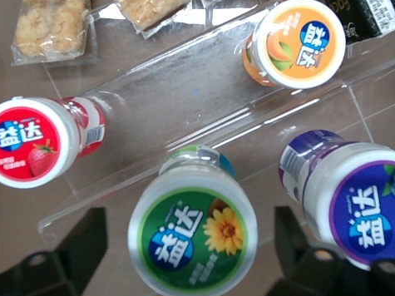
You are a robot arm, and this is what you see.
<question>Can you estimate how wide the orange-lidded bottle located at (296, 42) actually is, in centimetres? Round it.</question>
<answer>6 centimetres</answer>
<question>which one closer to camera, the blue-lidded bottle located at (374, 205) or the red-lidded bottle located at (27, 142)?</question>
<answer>the blue-lidded bottle</answer>
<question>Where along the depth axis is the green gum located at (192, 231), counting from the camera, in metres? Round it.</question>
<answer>0.13 metres</answer>
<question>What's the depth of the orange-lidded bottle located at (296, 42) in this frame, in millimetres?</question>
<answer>191 millimetres</answer>
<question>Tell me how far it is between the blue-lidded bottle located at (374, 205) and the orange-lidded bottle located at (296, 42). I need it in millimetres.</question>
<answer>100 millimetres</answer>
